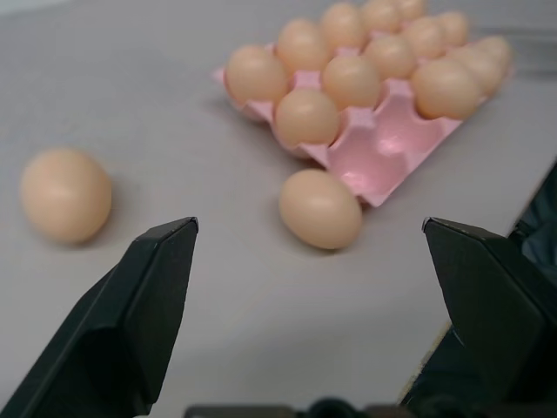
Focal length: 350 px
Prompt: Depth ordering question: pixel x=309, y=275 in front of pixel x=472, y=76 relative to the camera? True or false?
Response: True

Prompt: Depth ordering question: pixel x=490, y=259 in front of pixel x=287, y=37 relative to the camera? True or false?
Response: True

Prompt: Depth ordering question: pixel x=83, y=171 in front of pixel x=423, y=32 relative to the camera? True or false?
Response: True

Prompt: Give me the direct distance from pixel x=423, y=32 to pixel x=83, y=171. Roughly is fine.
Response: 0.26 m

Prompt: Say the depth of pixel x=186, y=230. Roughly is fine.
Response: 0.09 m

Prompt: What is the Euclidean distance between pixel x=309, y=275 and pixel x=490, y=259? Roughly is fine.
Response: 0.12 m

Prompt: Roughly how far is pixel x=472, y=76 from pixel x=186, y=230 in the actual scene? Roughly is fine.
Response: 0.23 m

